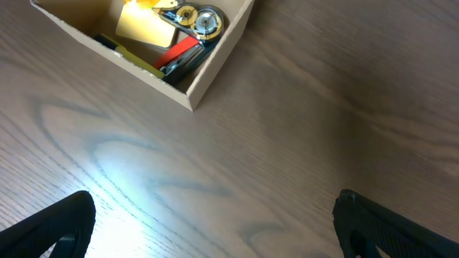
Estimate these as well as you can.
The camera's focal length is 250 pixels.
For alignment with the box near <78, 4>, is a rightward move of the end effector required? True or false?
false
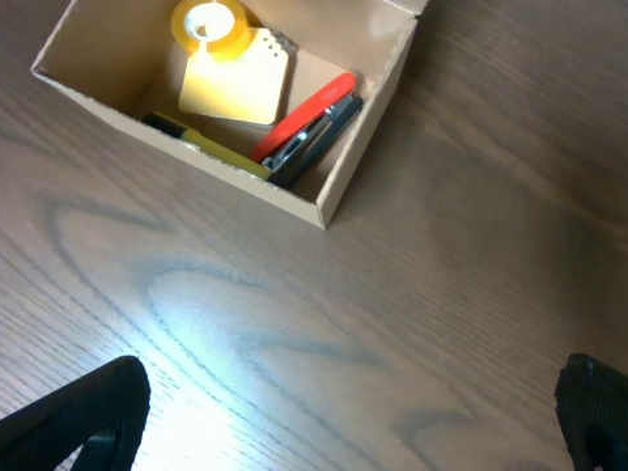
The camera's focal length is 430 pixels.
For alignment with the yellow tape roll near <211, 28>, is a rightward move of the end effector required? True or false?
false
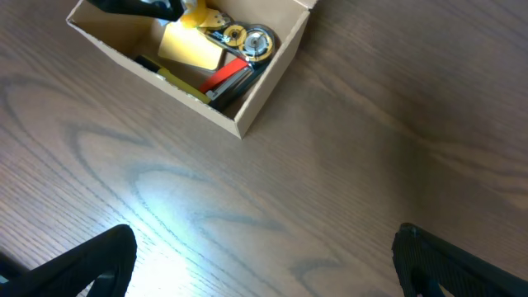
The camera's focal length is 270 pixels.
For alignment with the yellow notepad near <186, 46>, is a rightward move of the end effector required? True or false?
false
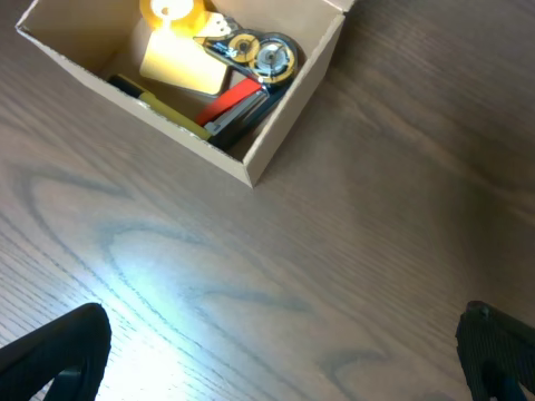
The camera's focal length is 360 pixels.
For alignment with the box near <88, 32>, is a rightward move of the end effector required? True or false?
false
